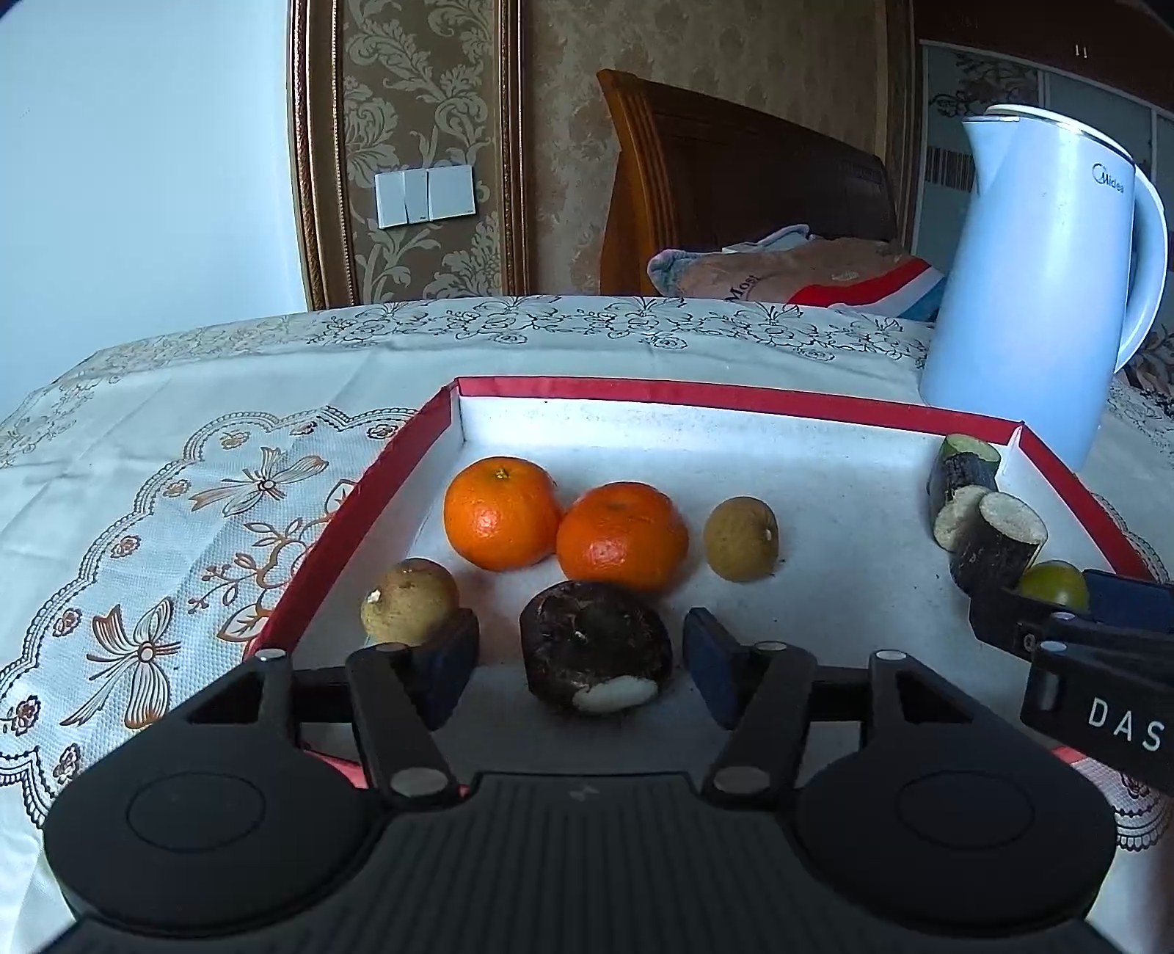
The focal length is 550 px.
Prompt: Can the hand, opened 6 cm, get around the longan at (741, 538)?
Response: yes

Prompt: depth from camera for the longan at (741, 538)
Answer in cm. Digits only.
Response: 18.2

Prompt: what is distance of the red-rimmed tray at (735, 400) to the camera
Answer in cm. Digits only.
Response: 25.4

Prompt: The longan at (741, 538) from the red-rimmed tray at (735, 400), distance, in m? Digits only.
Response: 0.095

